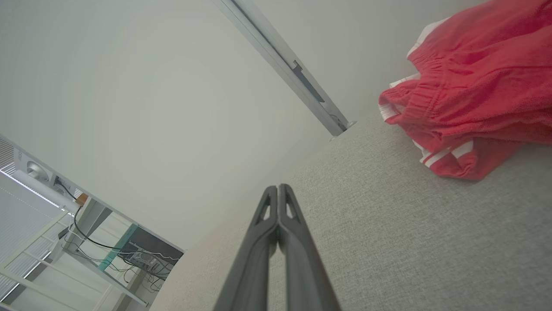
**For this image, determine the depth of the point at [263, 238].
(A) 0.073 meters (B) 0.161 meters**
(A) 0.073 meters

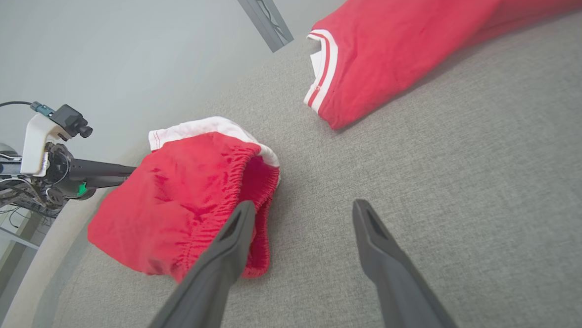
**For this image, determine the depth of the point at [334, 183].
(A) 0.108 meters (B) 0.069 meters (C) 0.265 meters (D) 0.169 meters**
(D) 0.169 meters

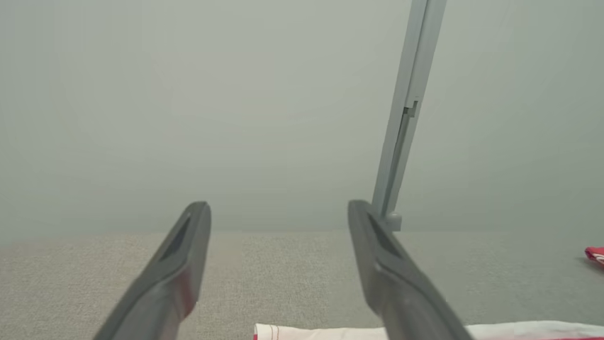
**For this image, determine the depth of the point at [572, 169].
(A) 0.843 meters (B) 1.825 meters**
(A) 0.843 meters

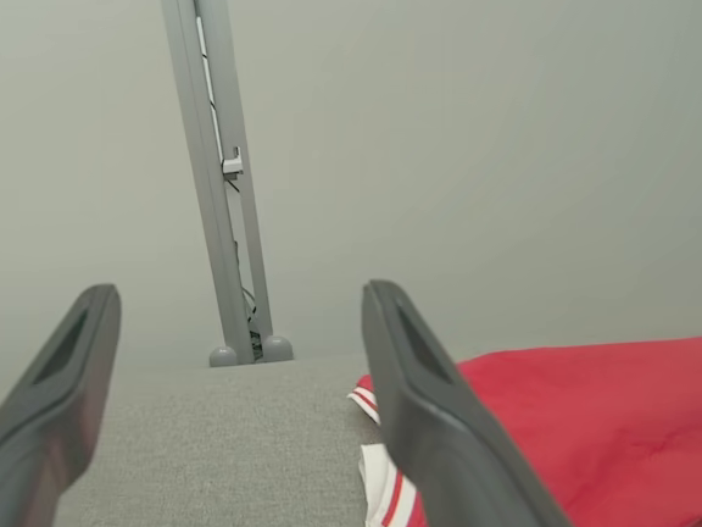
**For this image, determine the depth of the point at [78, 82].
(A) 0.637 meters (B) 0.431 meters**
(A) 0.637 meters

